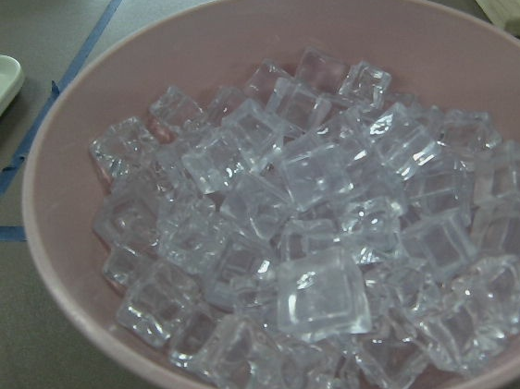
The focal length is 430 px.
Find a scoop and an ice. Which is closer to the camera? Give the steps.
Scoop: pixel (11, 71), depth ~ 33.1 cm
Ice: pixel (313, 313), depth ~ 13.9 cm
Depths: 13.9 < 33.1
Closer: ice
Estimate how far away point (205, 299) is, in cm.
14.8
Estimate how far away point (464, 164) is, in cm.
19.6
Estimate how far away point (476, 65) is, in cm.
20.5
